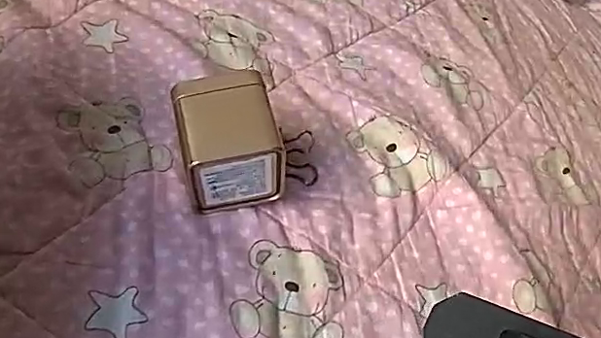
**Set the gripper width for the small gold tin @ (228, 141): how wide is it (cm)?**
Maybe 4.6 cm.

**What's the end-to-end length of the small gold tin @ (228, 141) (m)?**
It's 0.069 m long.

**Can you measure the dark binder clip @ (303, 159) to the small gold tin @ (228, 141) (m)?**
About 0.084 m, straight-line.

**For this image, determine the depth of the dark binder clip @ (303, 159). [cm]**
I'd estimate 34.2 cm.

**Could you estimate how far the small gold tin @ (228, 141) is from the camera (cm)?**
Approximately 27.1 cm.

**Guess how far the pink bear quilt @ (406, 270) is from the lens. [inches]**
Approximately 12.5 in.

